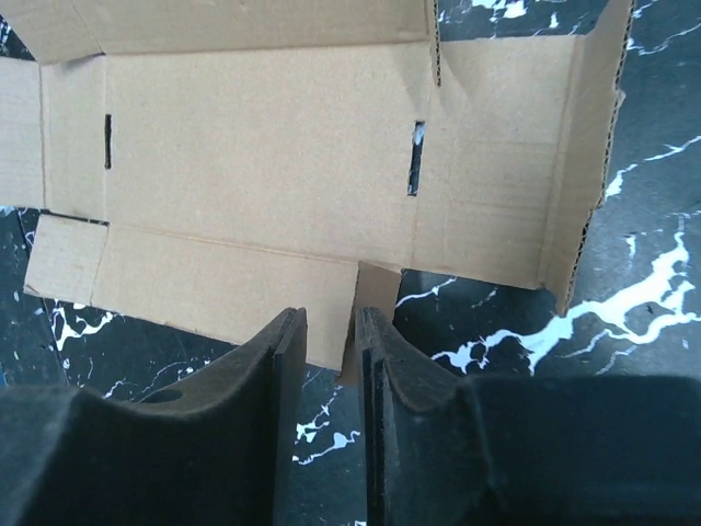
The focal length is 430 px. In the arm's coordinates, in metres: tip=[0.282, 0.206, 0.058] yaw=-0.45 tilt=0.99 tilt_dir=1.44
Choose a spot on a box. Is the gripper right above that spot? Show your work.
Box: at (268, 156)
Going straight down, the gripper lands at: (370, 309)
Gap right in the image: about -0.050 m
Gap up in the image: about 0.071 m
Image right, in the arm's axes = (cos(yaw), sin(yaw)) = (cos(-0.45), sin(-0.45)) = (0.900, -0.435)
Image up, in the arm's axes = (-sin(yaw), cos(yaw)) = (0.435, 0.900)
Move = gap right * image right + gap up * image up = -0.050 * (0.900, -0.435) + 0.071 * (0.435, 0.900) = (-0.014, 0.086) m
Target = tip + move = (0.282, 0.206) + (-0.014, 0.086) = (0.268, 0.292) m
Length of the move = sqrt((-0.014)^2 + 0.086^2) = 0.087 m
Lined up (within 0.02 m)? 0.087 >= 0.02, so no
